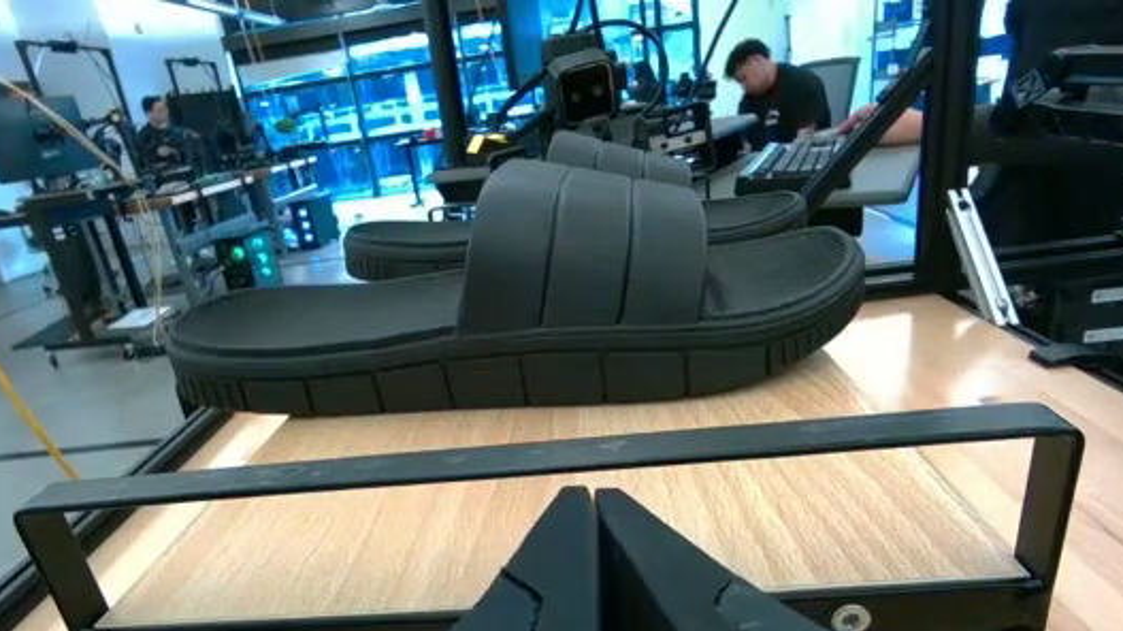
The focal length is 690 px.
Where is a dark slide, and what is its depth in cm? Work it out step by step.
Location: (601, 310)
Opposite edges: (510, 163), (520, 404)
Apparent size = sqrt((520 - 510)^2 + (404 - 163)^2) = 241 px
True size: about 7.2 cm
Depth = focal length * true size / apparent size = 690 * 7.2 / 241 = 20.6 cm
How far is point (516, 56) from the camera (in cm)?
116.8
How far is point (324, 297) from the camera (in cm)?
24.2
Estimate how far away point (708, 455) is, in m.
0.12
